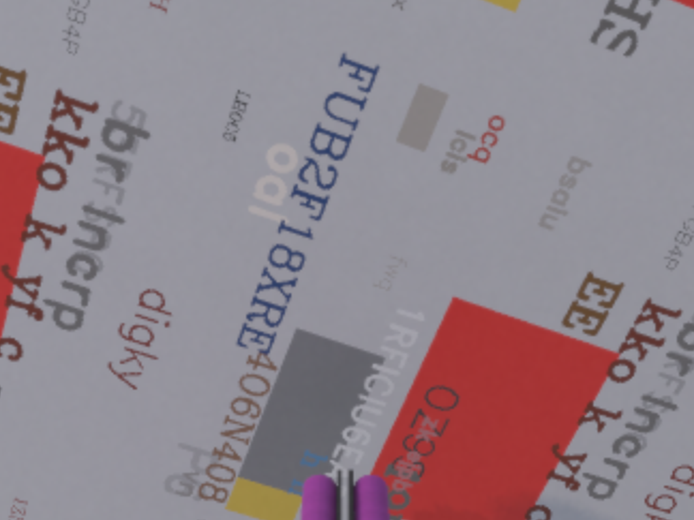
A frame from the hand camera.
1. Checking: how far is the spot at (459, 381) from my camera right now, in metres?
0.12 m
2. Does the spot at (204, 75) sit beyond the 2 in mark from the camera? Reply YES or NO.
YES
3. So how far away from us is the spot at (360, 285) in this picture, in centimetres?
11 cm
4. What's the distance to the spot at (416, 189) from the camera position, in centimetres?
11 cm
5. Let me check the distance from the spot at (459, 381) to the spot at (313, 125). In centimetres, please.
4 cm
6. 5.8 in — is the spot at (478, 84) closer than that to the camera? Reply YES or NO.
YES
